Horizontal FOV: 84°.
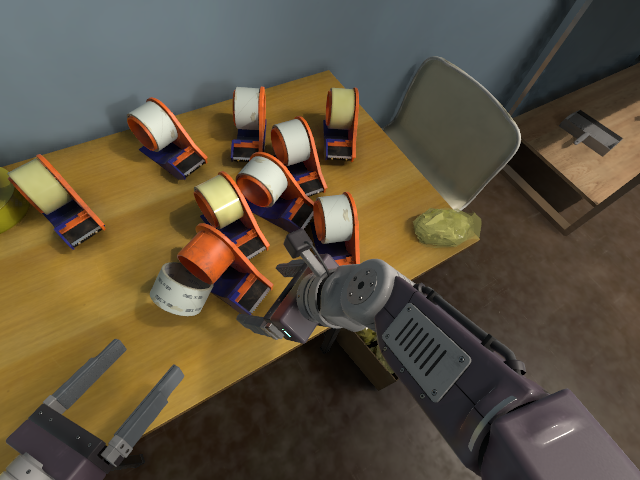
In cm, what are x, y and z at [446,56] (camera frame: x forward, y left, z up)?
(120.1, -42.5, 61.6)

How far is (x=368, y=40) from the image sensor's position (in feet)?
3.16

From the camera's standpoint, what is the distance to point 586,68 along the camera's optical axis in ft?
6.40

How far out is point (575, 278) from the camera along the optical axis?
1.57 meters

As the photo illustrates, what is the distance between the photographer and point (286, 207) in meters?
0.69

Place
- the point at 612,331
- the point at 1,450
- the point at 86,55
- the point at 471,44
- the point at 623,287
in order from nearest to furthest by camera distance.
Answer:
the point at 1,450 < the point at 86,55 < the point at 471,44 < the point at 612,331 < the point at 623,287

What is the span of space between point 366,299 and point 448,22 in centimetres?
108.3

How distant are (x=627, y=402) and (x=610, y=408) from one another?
3.14 inches

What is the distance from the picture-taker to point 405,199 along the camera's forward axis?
2.535ft

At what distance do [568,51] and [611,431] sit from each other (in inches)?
63.38

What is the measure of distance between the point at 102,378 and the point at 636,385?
1.77 metres

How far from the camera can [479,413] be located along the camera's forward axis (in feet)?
0.67

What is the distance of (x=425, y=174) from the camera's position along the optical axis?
3.988 ft

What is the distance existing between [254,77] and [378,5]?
1.179ft

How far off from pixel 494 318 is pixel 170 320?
1280 millimetres

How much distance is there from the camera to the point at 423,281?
148.6 cm

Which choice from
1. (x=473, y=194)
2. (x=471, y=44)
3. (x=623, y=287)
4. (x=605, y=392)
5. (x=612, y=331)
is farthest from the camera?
(x=623, y=287)

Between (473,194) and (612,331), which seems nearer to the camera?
(473,194)

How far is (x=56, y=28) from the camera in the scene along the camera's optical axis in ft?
1.92

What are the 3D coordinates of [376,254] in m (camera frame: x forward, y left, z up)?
(0.698, -0.110, -0.028)

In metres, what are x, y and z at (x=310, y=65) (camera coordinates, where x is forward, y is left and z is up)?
(0.925, 0.025, 0.451)

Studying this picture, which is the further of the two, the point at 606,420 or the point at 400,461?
the point at 606,420
